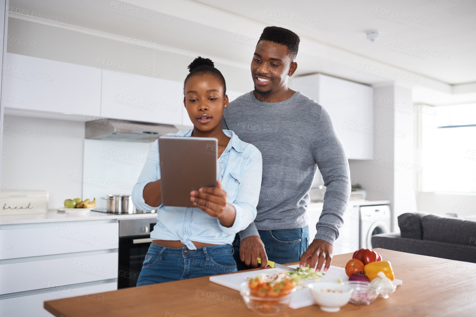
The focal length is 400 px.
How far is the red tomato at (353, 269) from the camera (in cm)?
118.1
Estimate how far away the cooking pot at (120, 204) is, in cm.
312.7
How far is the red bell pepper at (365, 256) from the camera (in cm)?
121.3
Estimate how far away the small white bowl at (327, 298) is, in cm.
92.5
